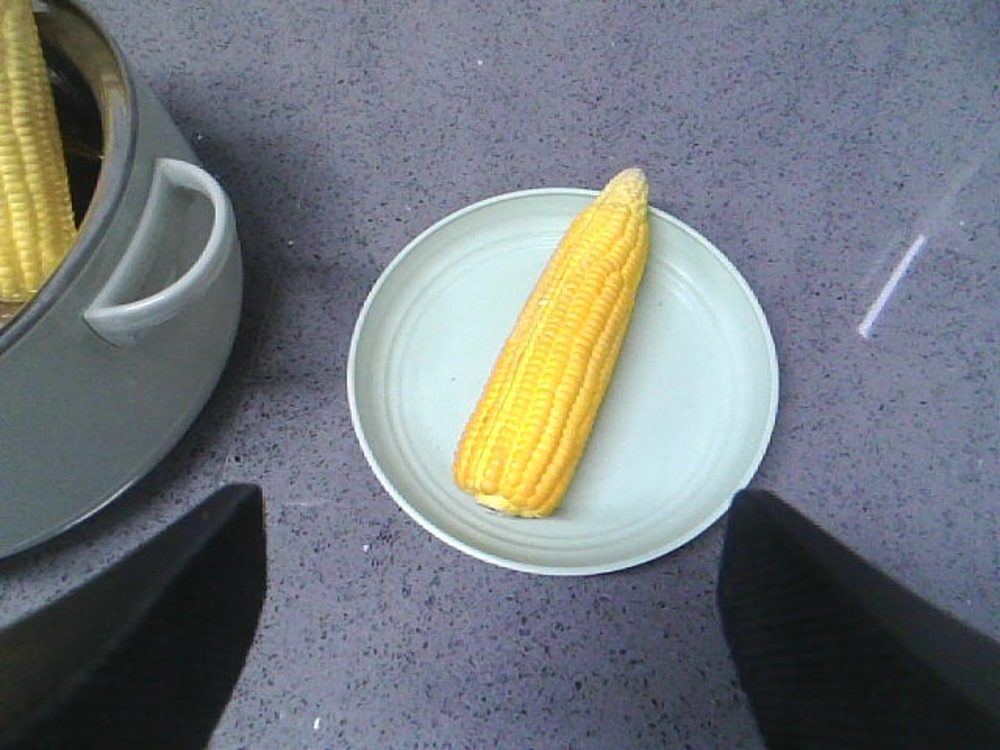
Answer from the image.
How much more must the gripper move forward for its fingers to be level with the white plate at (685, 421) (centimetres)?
22.4 centimetres along the approach axis.
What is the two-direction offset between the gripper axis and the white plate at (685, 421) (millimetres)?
Go 88 millimetres right and 90 millimetres down.
